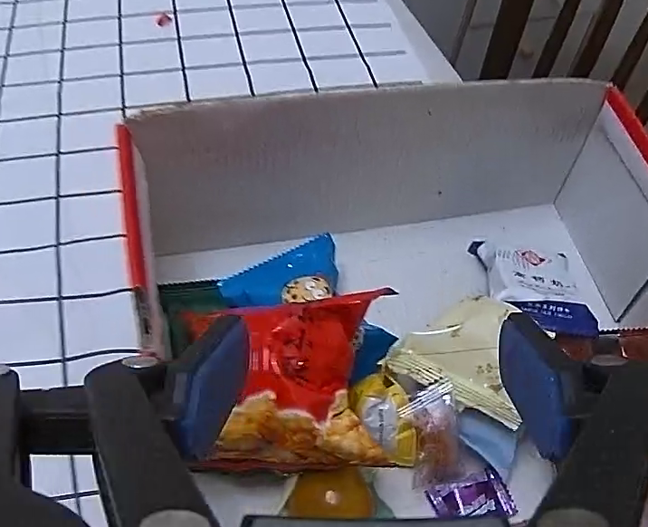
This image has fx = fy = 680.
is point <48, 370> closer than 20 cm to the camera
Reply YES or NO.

NO

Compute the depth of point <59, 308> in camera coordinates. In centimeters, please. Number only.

36

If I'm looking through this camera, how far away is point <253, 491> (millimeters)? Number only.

311

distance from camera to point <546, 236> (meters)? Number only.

0.43

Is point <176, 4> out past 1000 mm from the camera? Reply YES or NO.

NO

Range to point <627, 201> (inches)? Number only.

14

